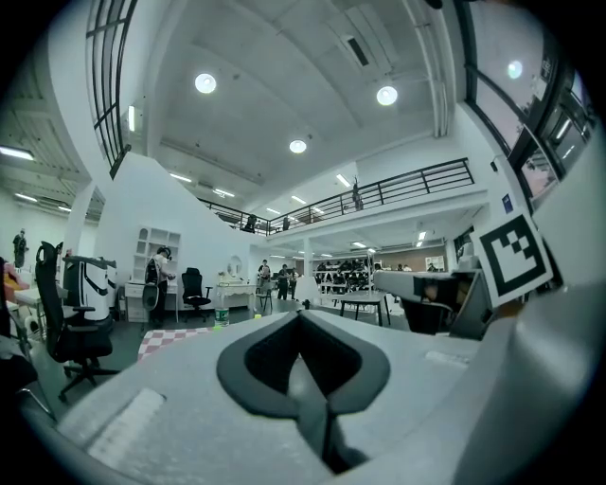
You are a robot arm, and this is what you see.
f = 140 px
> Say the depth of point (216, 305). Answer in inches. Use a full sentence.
Point (216, 305) appears at a camera distance of 128.1 inches.
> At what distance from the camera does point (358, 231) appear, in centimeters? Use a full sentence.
The range from the camera to point (358, 231) is 441.0 centimeters.
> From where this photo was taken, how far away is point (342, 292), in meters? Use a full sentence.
Point (342, 292) lies at roughly 4.831 meters from the camera.
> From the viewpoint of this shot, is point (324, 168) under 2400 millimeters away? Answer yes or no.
No
